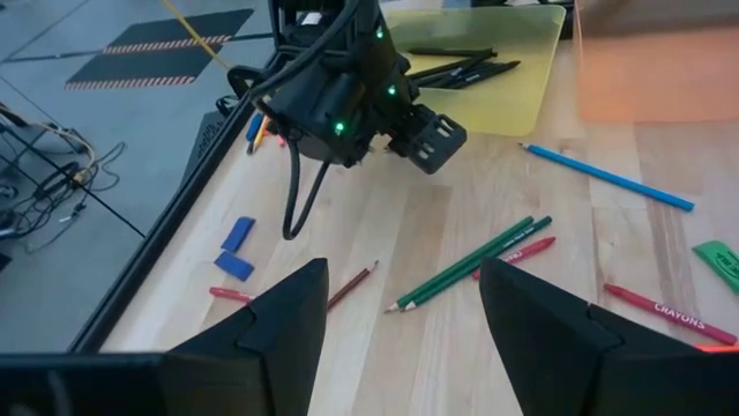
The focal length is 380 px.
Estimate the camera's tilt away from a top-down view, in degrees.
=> 40 degrees
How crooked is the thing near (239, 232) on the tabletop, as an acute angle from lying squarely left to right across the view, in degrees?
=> 69 degrees
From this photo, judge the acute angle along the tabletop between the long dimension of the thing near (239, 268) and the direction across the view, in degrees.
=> 32 degrees
